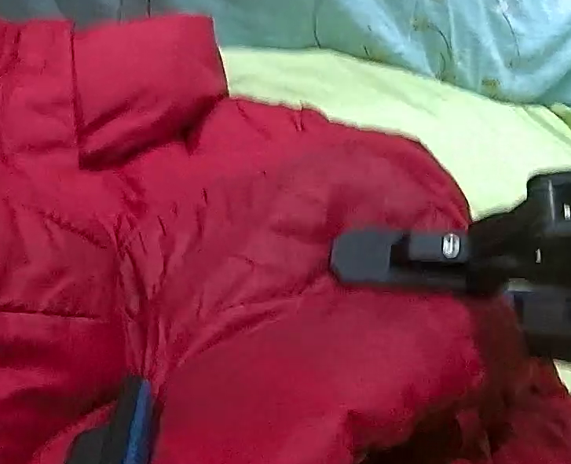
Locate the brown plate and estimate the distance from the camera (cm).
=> I can't tell, because I don't see any brown plate.
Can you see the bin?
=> no
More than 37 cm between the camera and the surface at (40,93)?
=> no
